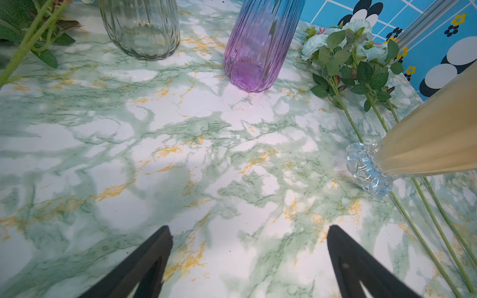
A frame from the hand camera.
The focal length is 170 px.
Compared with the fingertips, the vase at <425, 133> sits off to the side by 20.4 centimeters right.
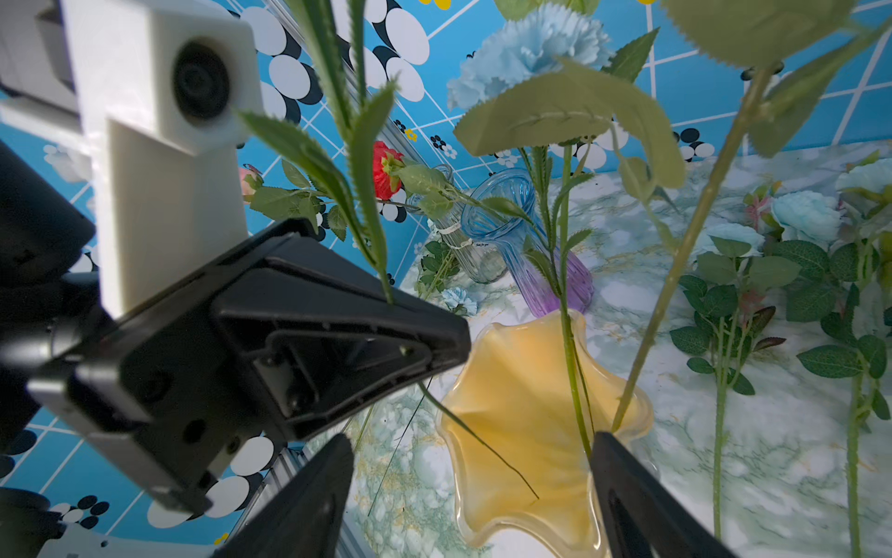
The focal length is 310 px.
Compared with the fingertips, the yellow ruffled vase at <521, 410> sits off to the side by 4.8 centimeters right.
